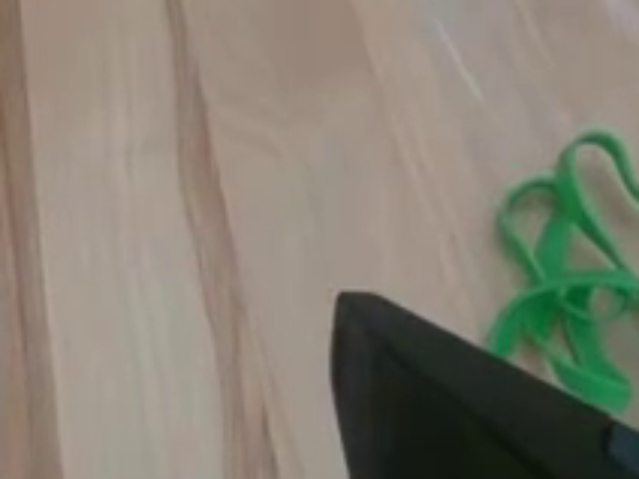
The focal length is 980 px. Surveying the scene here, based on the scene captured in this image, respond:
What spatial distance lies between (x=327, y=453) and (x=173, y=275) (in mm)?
54

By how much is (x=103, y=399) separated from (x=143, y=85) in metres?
0.087

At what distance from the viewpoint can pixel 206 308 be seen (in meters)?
0.236

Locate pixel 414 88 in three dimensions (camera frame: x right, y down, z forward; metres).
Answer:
(0.024, -0.040, 0.269)

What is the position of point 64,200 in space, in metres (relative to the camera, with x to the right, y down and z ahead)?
(-0.065, -0.010, 0.244)

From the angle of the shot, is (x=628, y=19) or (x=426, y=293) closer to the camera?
(x=426, y=293)

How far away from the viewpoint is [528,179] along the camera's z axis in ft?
0.854

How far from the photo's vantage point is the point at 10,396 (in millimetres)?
221

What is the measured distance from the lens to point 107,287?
9.27 inches

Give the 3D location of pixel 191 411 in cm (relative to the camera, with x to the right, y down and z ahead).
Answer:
(-2.9, 3.9, 22.5)

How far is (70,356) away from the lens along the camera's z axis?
0.227m

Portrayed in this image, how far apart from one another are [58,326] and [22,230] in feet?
0.092

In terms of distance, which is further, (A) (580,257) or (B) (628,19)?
(B) (628,19)

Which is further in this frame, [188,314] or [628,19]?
[628,19]

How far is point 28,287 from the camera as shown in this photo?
0.233 meters

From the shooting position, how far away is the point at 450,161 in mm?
260

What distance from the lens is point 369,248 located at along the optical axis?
247 millimetres

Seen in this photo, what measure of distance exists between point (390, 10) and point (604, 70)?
0.056 metres

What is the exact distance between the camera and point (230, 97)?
262 mm

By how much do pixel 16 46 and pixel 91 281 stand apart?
0.250 ft

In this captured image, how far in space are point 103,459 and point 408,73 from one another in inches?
5.06
